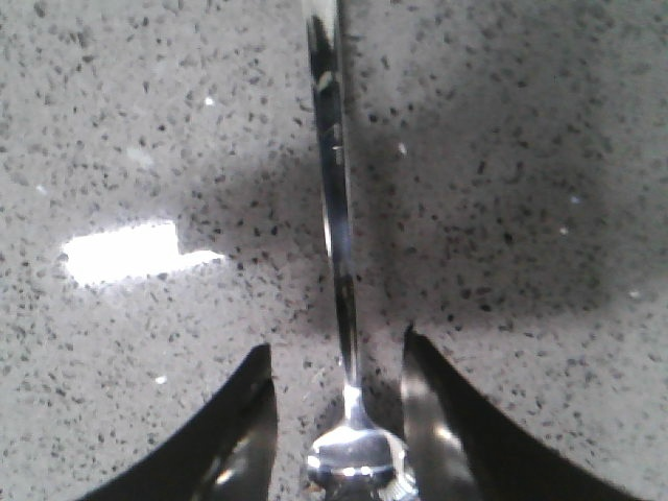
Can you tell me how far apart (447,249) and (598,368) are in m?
0.06

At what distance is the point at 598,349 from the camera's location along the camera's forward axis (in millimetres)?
148

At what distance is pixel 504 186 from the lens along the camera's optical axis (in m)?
0.13

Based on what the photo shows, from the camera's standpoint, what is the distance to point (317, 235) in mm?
139

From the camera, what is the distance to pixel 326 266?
0.14m

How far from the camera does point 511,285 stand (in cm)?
14.2

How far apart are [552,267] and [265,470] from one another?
92 millimetres

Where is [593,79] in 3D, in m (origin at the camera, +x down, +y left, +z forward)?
(-0.039, -0.064, 0.126)

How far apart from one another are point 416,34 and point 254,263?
2.83 inches

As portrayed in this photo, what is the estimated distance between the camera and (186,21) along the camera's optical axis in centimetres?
12.4

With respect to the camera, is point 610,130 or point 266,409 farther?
point 610,130

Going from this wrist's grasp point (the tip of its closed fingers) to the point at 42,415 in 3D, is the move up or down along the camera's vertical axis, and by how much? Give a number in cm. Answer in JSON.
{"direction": "down", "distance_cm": 2.2}

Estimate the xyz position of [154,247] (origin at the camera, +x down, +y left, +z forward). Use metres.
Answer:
(0.003, 0.048, 0.141)

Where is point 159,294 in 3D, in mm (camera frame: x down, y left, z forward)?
(16, 48, 145)

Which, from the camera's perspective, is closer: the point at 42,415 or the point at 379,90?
the point at 379,90

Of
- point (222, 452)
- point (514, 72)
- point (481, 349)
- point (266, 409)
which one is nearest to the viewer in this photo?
point (222, 452)

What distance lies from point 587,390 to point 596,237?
0.05 meters

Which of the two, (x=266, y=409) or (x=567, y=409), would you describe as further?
(x=567, y=409)

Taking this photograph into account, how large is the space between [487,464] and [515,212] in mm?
83

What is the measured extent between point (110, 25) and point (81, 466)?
13.0cm

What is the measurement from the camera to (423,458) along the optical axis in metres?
0.10

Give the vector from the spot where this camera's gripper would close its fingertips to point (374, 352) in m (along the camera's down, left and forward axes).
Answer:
(0.001, -0.010, 0.032)

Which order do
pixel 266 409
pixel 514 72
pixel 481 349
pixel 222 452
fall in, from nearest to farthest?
pixel 222 452
pixel 266 409
pixel 514 72
pixel 481 349

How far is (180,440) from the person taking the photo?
7.7 cm

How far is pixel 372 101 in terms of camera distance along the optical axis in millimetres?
129

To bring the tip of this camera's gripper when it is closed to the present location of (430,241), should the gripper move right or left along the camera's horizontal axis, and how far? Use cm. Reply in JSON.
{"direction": "right", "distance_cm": 2.4}

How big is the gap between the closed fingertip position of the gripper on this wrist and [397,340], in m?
0.04
